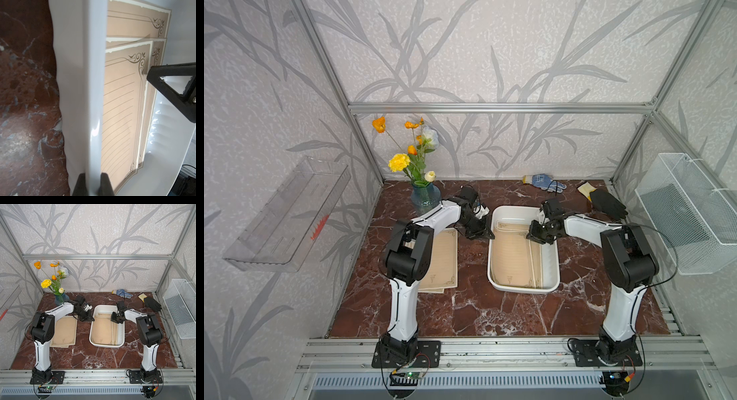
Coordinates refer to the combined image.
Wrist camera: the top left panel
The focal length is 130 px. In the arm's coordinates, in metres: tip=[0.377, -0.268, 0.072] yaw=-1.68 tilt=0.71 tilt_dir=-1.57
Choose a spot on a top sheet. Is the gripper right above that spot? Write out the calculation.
Top sheet: at (123, 109)
Spot straight below the gripper: (56, 139)
Offset right in the picture ≈ 0.095 m
Offset up in the picture ≈ 0.006 m
Picture right, in the arm's axes = (cos(yaw), sin(yaw)) = (cos(-1.68), sin(-1.68)) = (-0.109, -0.994)
Picture up, in the arm's axes = (-sin(yaw), cos(yaw)) = (0.994, -0.109)
Move = offset right × picture right + offset up × picture up = 0.095 × (-0.109, -0.994) + 0.006 × (0.994, -0.109) = (-0.004, -0.095) m
New position = tip + move = (0.377, -0.268) + (-0.004, -0.095) = (0.373, -0.363) m
Length of the move = √((-0.004)² + (-0.095)²) = 0.095 m
Lined up (within 0.02 m)? 0.095 ≥ 0.02, so no
